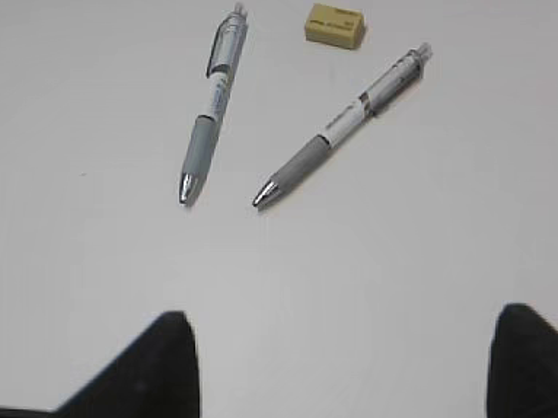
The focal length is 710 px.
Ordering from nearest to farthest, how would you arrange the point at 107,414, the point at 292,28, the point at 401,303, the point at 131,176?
the point at 107,414 → the point at 401,303 → the point at 131,176 → the point at 292,28

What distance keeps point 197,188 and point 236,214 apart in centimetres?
2.8

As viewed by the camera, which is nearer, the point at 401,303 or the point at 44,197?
the point at 401,303

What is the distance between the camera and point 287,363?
1.109 ft

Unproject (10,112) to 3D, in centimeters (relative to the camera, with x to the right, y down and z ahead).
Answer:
(-15.6, -5.6, 44.1)

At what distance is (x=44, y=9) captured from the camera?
484mm

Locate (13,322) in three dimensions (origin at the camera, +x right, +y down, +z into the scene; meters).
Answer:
(-0.130, 0.056, 0.370)

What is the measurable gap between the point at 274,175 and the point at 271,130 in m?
0.037

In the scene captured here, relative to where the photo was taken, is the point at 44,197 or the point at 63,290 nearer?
the point at 63,290

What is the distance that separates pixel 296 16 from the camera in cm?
45.4

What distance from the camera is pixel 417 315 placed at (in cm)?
34.1

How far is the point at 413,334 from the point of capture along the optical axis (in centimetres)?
33.7

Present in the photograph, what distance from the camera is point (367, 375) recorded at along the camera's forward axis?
330mm

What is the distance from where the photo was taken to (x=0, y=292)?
38.0 cm

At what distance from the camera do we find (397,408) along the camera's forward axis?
1.050 feet

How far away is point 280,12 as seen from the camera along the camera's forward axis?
1.502ft

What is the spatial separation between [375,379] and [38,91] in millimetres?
267

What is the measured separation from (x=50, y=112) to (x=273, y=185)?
0.485 feet

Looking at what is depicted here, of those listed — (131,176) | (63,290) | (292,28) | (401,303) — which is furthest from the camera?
(292,28)

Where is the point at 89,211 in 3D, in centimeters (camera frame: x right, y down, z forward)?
(-10.1, 0.2, 39.8)

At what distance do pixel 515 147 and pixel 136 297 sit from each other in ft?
0.707

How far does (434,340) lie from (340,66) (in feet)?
0.592

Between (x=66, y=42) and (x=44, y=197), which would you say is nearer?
(x=44, y=197)
